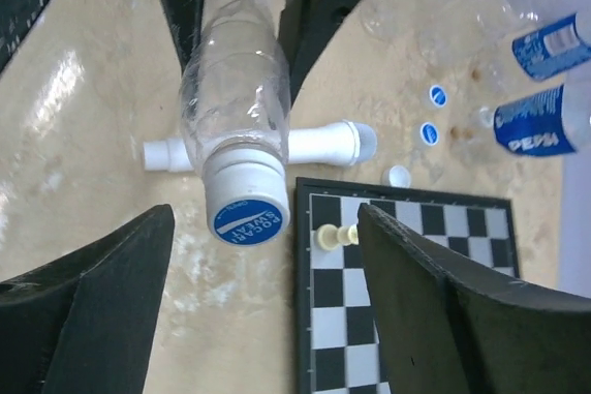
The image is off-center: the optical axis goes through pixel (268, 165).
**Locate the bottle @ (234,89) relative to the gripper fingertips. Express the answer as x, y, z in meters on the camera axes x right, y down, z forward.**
(-0.013, -0.049, 0.016)

